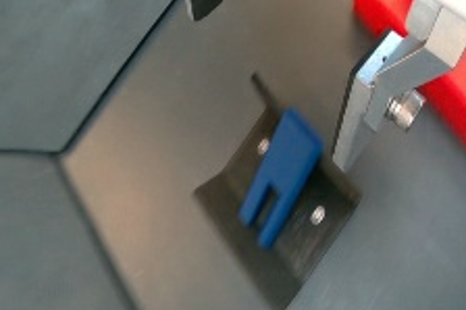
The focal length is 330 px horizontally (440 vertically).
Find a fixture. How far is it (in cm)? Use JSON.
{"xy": [242, 182], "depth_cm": 34.1}
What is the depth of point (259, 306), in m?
0.320
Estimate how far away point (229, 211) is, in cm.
32.2
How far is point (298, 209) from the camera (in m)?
0.321
